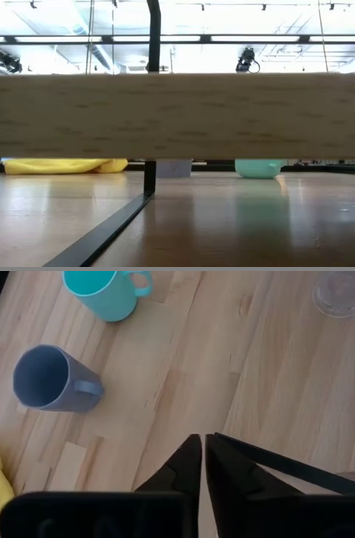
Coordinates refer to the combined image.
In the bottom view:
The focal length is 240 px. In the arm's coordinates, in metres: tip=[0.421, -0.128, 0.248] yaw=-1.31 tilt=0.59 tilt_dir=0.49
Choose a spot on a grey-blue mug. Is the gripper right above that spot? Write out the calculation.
Grey-blue mug: pixel (48, 388)
Going straight down, the gripper lands at: (216, 457)
Gap right in the image ≈ -0.254 m
Gap up in the image ≈ 0.104 m
Image right, in the arm's axes = (cos(yaw), sin(yaw)) = (cos(-1.31), sin(-1.31)) = (0.258, -0.966)
Image up, in the arm's axes = (-sin(yaw), cos(yaw)) = (0.966, 0.258)
Move = gap right × image right + gap up × image up = -0.254 × (0.258, -0.966) + 0.104 × (0.966, 0.258) = (0.035, 0.272) m
Goal = tip + move = (0.421, -0.128) + (0.035, 0.272) = (0.456, 0.144) m
Length of the move = √(0.035² + 0.272²) = 0.274 m
Lined up (within 0.02 m)? 0.274 ≥ 0.02, so no
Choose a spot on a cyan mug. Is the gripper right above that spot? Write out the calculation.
Cyan mug: pixel (108, 292)
Going straight down, the gripper lands at: (216, 457)
Gap right in the image ≈ -0.140 m
Gap up in the image ≈ 0.223 m
Image right, in the arm's axes = (cos(yaw), sin(yaw)) = (cos(-1.31), sin(-1.31)) = (0.258, -0.966)
Image up, in the arm's axes = (-sin(yaw), cos(yaw)) = (0.966, 0.258)
Move = gap right × image right + gap up × image up = -0.140 × (0.258, -0.966) + 0.223 × (0.966, 0.258) = (0.179, 0.193) m
Goal = tip + move = (0.421, -0.128) + (0.179, 0.193) = (0.600, 0.065) m
Length of the move = √(0.179² + 0.193²) = 0.263 m
Lined up (within 0.02 m)? 0.263 ≥ 0.02, so no
